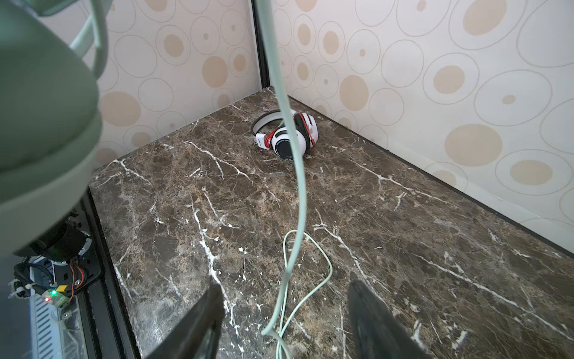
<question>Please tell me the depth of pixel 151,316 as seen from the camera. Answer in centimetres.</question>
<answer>36 cm</answer>
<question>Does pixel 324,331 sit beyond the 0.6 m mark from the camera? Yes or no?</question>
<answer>no</answer>
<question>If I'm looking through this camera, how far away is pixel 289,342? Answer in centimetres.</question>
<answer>33 cm</answer>
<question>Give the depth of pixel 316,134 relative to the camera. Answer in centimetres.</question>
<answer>58 cm</answer>
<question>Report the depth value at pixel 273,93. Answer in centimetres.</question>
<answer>85 cm</answer>
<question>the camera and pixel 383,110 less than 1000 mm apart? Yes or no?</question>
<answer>yes</answer>
